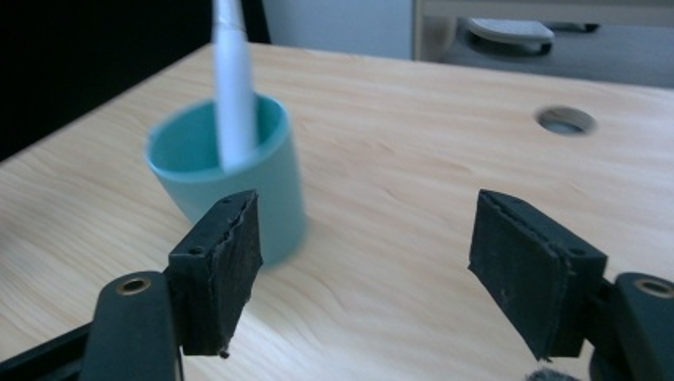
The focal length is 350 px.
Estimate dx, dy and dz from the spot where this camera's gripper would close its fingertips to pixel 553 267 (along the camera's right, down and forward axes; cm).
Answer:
(3.4, 0.9, -4.5)

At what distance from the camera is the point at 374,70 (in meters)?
0.46

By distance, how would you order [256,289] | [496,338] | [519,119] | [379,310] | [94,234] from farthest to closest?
1. [519,119]
2. [94,234]
3. [256,289]
4. [379,310]
5. [496,338]

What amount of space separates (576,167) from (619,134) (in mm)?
65

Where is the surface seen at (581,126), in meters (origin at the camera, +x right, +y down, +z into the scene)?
(0.226, -0.059, 0.317)

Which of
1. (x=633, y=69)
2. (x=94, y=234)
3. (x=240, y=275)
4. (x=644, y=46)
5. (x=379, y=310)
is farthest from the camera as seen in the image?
(x=644, y=46)

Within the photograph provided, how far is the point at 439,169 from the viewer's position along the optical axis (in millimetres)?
301

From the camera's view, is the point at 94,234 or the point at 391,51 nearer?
the point at 94,234

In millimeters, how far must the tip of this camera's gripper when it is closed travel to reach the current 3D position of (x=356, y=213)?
165

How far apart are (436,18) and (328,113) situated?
1411mm

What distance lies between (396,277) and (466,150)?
14.9 cm

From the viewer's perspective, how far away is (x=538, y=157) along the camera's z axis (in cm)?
29.4

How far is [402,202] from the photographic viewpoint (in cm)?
27.8

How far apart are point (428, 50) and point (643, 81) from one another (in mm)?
874

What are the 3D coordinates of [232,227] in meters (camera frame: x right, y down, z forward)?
(-0.024, 0.009, 0.079)

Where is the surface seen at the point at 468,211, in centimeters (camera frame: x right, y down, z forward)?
(10.0, 1.7, 26.2)

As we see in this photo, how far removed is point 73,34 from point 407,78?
3.780ft

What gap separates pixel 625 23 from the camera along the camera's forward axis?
104.4cm

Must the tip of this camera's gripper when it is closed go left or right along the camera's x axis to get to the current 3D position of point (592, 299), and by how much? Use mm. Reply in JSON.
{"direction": "right", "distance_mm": 40}

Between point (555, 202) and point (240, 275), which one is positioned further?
point (555, 202)

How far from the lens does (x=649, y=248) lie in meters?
0.22

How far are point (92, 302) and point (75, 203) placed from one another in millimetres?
134

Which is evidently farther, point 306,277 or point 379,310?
point 306,277

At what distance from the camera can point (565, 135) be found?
310 mm

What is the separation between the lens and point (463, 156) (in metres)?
0.31

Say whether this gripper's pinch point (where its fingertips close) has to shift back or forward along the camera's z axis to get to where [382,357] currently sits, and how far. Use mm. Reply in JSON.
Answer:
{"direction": "forward", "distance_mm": 84}

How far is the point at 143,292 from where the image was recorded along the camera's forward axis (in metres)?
0.06
